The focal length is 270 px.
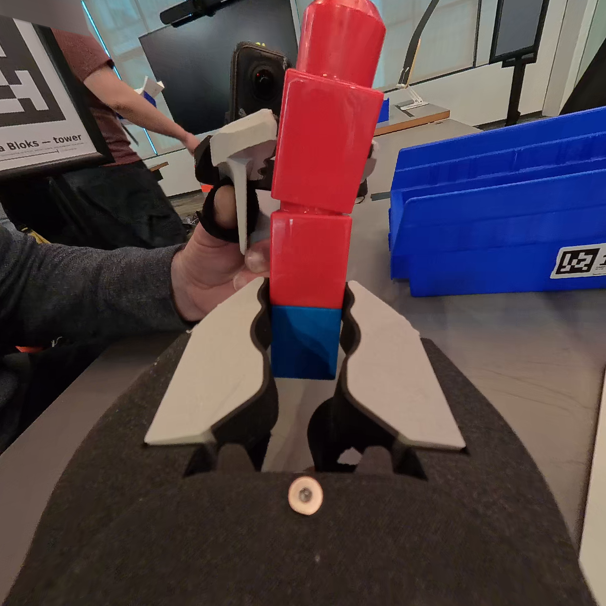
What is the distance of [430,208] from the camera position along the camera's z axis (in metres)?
0.21

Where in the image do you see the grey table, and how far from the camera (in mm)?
(490, 340), 214 mm

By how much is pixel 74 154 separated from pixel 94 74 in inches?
17.16

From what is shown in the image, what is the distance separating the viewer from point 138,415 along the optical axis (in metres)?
0.07

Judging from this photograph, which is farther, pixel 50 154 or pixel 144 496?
pixel 50 154

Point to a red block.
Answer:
(309,258)

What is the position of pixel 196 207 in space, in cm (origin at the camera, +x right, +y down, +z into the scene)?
(-168.1, -150.4, 438.3)

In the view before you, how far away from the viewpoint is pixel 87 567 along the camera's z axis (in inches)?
1.59

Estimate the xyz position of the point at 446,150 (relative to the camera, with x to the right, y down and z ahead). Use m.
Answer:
(0.185, -0.195, 0.354)

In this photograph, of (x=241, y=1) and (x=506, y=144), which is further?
(x=241, y=1)

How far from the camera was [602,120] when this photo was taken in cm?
30.4

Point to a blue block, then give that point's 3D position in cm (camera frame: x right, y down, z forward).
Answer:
(305,343), at (0.1, 1.8, 12.2)

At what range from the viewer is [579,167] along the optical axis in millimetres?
327

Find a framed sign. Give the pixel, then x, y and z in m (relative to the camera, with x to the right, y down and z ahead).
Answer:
[18,85], at (-0.501, -0.384, 0.492)

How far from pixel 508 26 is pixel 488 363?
68.97 inches

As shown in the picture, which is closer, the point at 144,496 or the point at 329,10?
the point at 144,496

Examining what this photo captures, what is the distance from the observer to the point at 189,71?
10.089 feet

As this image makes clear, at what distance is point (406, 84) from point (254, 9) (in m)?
2.02

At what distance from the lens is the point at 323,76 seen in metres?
0.09

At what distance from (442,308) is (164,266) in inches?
10.41

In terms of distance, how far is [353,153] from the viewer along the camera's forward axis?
0.09 m
